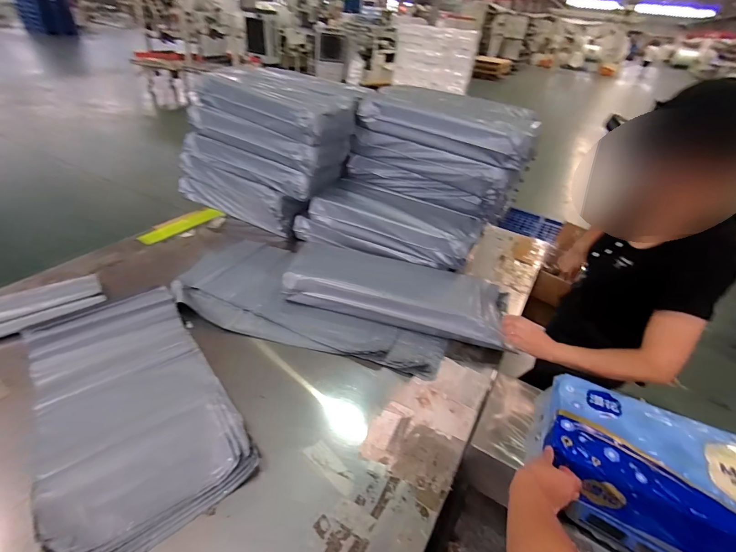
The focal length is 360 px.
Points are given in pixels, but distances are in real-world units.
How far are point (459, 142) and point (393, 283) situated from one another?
53.9 cm

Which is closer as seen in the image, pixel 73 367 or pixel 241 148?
pixel 73 367

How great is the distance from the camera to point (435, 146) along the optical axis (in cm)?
128.7

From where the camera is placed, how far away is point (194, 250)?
1.48 metres

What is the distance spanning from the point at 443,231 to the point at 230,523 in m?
0.95

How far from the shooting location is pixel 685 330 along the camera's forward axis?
75.3cm

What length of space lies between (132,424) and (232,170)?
3.343 feet

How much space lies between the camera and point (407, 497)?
73.8 cm

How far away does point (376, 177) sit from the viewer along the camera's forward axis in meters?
1.48

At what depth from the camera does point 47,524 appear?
2.078 feet

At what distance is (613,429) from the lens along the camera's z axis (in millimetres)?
703

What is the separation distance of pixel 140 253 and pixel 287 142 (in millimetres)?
684

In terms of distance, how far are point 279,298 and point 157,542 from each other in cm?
68.0

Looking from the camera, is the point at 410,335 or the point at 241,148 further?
the point at 241,148

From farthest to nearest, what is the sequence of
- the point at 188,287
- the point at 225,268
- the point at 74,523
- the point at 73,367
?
the point at 225,268 → the point at 188,287 → the point at 73,367 → the point at 74,523

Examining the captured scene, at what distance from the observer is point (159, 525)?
66.2cm

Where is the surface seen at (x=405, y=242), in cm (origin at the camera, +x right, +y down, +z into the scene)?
(13.7, -12.4, 128.6)

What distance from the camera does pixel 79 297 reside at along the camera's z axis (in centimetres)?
106.0

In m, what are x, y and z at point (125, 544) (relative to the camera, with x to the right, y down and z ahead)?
(-0.427, 0.473, 0.631)

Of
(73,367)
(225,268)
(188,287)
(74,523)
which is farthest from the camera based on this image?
(225,268)

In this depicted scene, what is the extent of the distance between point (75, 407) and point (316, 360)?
0.57 m

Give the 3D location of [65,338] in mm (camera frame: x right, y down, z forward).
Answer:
(-810, 167, 958)

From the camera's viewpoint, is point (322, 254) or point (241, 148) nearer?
point (322, 254)
